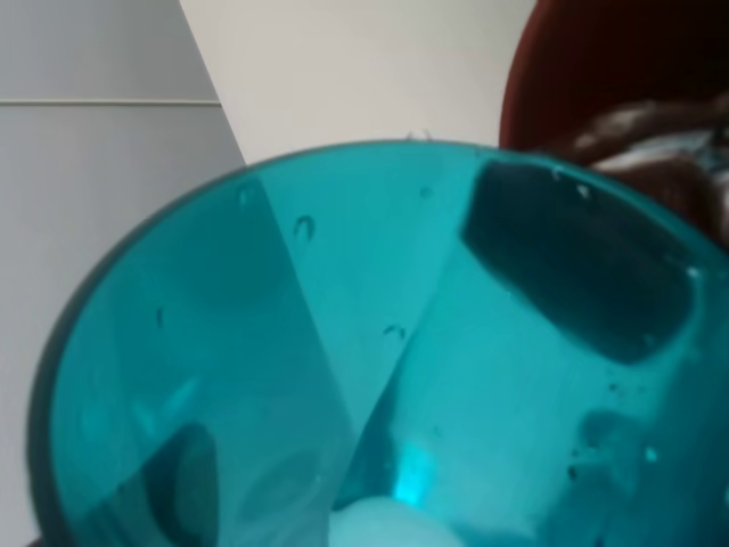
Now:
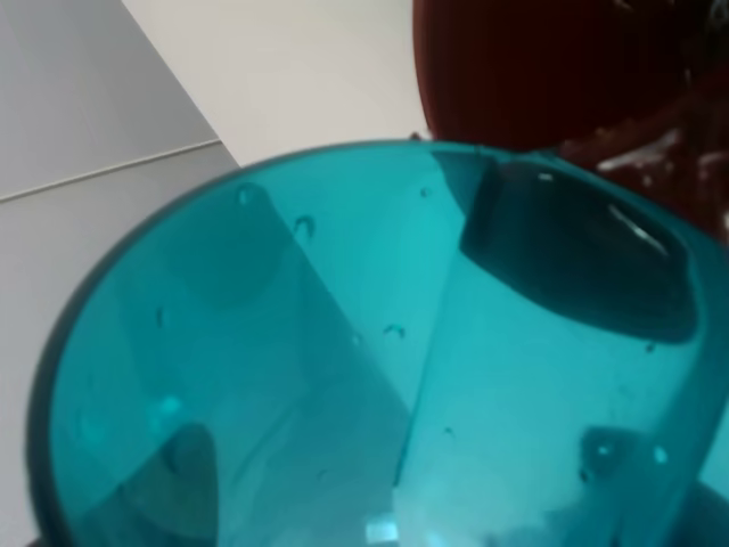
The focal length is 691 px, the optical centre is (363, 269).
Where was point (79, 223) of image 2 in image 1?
[45, 144]
